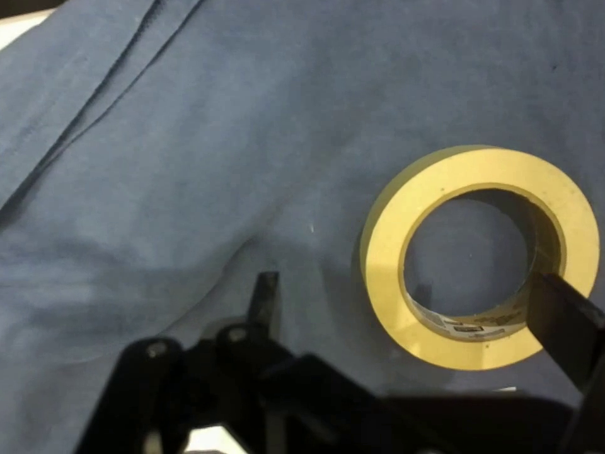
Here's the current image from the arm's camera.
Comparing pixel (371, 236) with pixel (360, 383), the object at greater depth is pixel (360, 383).
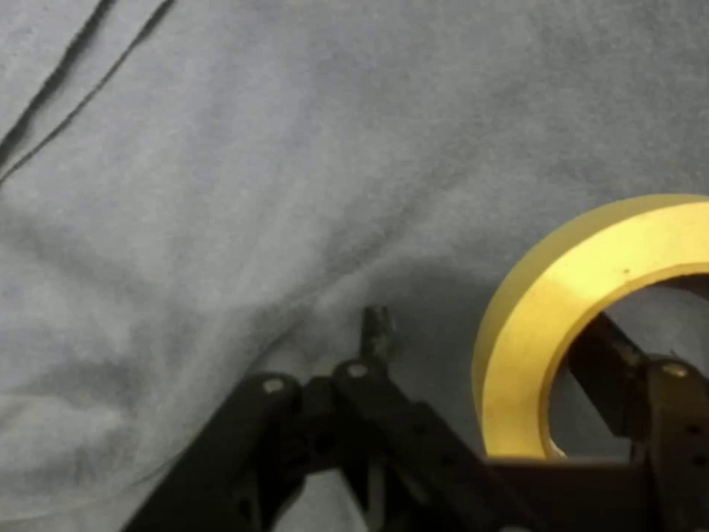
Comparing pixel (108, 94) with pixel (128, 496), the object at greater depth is pixel (128, 496).
